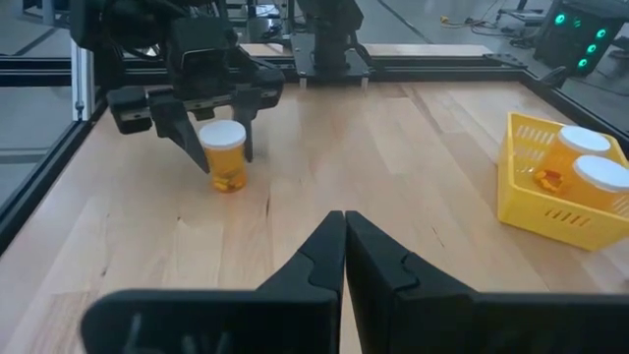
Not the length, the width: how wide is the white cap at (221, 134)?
approx. 4 cm
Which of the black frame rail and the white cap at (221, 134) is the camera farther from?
the black frame rail
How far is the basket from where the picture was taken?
approx. 28 cm
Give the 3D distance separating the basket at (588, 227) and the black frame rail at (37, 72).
approx. 74 cm
